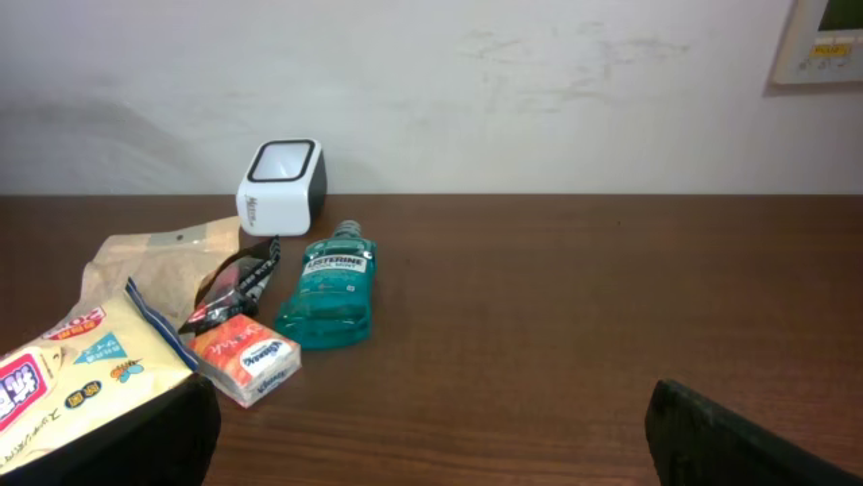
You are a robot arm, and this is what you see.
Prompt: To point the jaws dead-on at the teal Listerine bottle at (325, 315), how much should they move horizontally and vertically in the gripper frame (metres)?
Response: Go 0.084 metres left and 0.130 metres down.

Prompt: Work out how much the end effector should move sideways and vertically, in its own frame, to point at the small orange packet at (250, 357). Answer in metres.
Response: You'd move 0.130 metres left and 0.136 metres down.

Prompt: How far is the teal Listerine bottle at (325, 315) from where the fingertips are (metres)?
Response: Distance is 0.272 metres.

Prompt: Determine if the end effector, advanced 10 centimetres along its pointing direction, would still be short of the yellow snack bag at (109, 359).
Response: yep

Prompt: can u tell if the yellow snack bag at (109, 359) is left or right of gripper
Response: Pretty sure it's left.

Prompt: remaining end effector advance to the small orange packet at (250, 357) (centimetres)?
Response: 18.0 centimetres.

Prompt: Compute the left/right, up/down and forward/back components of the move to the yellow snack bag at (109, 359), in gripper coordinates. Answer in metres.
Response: Shift 0.212 metres left, 0.120 metres down and 0.156 metres forward.

